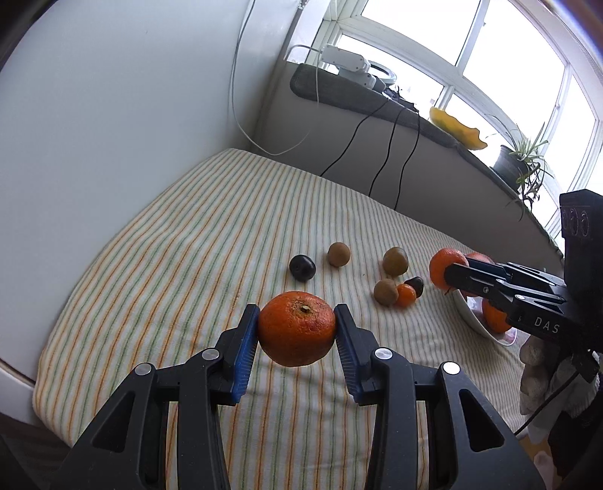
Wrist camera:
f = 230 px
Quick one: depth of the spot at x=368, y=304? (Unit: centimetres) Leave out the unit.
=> 21.6
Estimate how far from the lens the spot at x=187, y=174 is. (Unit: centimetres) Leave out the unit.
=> 28.0
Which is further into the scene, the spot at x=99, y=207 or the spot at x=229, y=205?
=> spot at x=229, y=205
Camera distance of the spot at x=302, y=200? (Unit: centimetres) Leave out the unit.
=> 31.7
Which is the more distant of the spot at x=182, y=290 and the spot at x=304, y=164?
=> spot at x=304, y=164
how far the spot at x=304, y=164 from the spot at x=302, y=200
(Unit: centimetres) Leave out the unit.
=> 25.6
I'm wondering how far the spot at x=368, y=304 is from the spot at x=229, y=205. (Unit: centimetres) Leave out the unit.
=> 18.9
